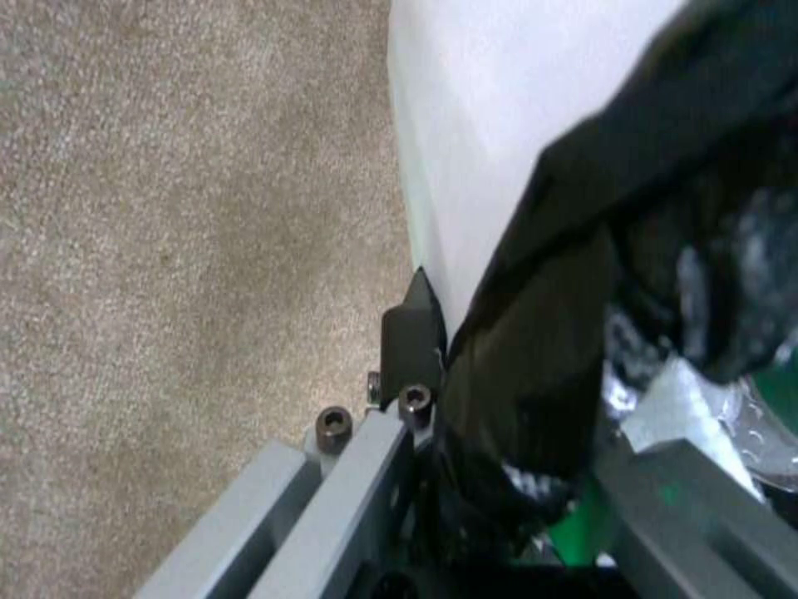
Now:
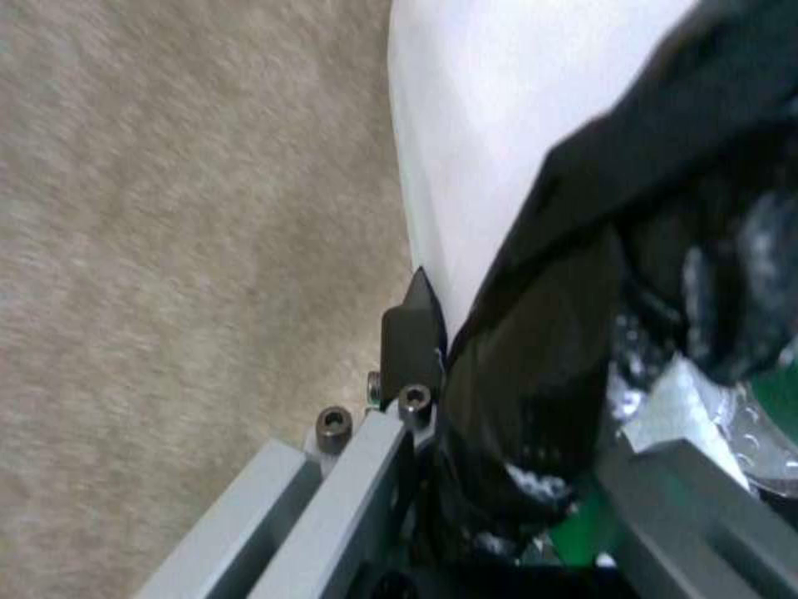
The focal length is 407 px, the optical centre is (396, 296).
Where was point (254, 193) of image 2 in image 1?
[165, 148]
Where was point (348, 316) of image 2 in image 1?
[281, 285]
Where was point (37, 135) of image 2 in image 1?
out of view
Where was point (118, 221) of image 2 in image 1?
out of view
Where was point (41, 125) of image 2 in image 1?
out of view
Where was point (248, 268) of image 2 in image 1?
[160, 231]
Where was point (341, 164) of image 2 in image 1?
[268, 119]
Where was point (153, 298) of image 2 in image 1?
[42, 263]
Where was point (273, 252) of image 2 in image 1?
[191, 214]
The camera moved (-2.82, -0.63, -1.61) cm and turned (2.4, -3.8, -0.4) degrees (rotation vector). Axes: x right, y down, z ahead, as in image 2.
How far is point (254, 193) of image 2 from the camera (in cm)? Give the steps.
In image 1: (165, 148)
Lens distortion: small, but non-square pixels can throw off triangulation
Estimated depth ~ 27.6 cm
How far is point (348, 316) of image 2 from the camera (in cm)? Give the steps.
In image 1: (281, 285)
Lens distortion: small
With the camera's turn undone = (281, 285) rotated by (-2.4, 3.8, 0.4) degrees = (310, 301)
Parallax in x = 310 - 348 = -38 px
Pixels from centre = 310 - 396 = -86 px
Depth = (focal length * move right - pixels from centre * move ahead) / parallax = (407 * (-2.82) - (-86) * (-1.61)) / (-38) = (-1147.74 - 138.46) / (-38) = -1286.2 / (-38) = 33.8 cm
